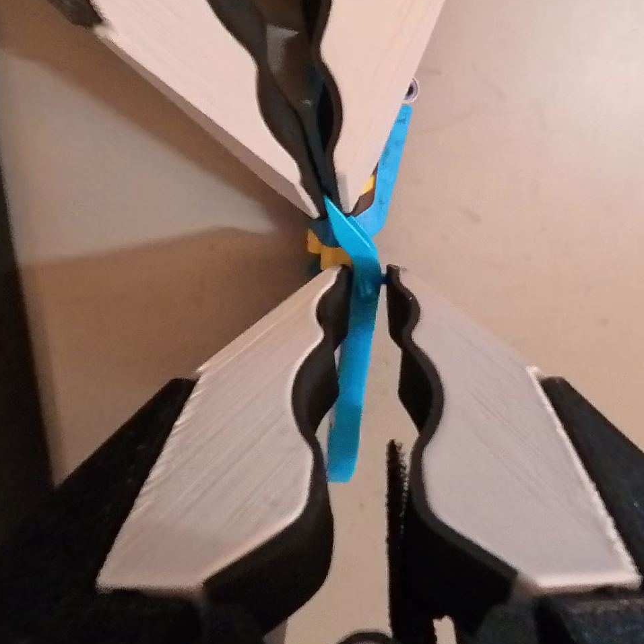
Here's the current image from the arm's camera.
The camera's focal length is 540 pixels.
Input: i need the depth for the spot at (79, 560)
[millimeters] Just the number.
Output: 69
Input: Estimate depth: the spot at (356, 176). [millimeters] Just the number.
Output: 124
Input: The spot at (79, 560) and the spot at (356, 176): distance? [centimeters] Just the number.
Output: 9.1
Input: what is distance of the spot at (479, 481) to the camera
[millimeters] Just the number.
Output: 74
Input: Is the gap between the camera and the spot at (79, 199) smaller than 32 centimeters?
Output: yes
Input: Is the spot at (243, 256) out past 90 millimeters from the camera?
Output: yes
